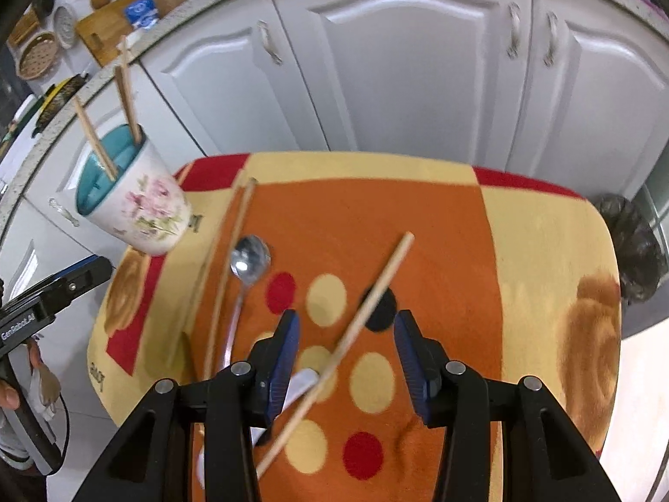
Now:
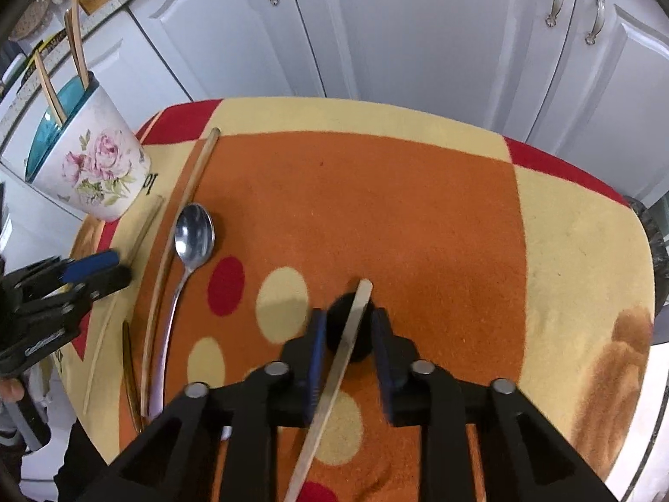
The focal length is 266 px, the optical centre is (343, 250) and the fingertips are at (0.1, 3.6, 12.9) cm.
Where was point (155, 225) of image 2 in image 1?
[208, 255]
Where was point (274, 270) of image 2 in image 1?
[318, 277]
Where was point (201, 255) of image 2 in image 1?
[259, 272]
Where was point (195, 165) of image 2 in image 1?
[240, 207]
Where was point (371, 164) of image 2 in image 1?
[381, 200]
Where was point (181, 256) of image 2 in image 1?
[240, 275]
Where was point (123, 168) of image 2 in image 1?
[173, 210]
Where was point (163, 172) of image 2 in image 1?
[207, 214]
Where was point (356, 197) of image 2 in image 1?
[372, 224]
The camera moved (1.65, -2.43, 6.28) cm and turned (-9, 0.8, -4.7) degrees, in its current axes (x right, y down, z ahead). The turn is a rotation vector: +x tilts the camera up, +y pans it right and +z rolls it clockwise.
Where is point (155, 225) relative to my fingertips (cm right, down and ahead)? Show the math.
In image 1: (208, 255)
Lens distortion: too large to triangulate
Depth: about 18.1 cm
Right of the camera: about -15.7 cm
Down from the camera: about -2.0 cm
From the fingertips = (right, down, depth) - fingertips = (-15.7, -2.0, 18.1) - (0.1, 3.6, 12.9) = (-15.8, -5.6, 5.2) cm
Would the fingertips close on that exact spot? no
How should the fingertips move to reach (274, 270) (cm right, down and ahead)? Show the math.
In image 1: (318, 277)
Lens distortion: small
Without the rotation = (318, 277) rotated by (9, -0.8, 4.7) degrees = (314, 233)
Disparity in x = 314 - 274 = 40 px
Pixels from centre = 314 - 343 = -29 px
Depth = (focal length * move right - pixels from centre * move ahead) / disparity = (266 * 1.65 - (-29) * 6.28) / 40 = (438.9 - (-182.12)) / 40 = 621.02 / 40 = 15.5 cm
Right of the camera = (x - centre x) * depth / focal length = (274 - 343) * 15.5 / 266 = -4.0 cm
Down from the camera = (y - centre y) * depth / focal length = (270 - 250) * 15.5 / 266 = 1.2 cm
From the fingertips = (right, down, depth) - fingertips = (-4.0, 1.2, 15.5) - (0.1, 3.6, 12.9) = (-4.1, -2.4, 2.6) cm
Would the fingertips close on that exact spot? no
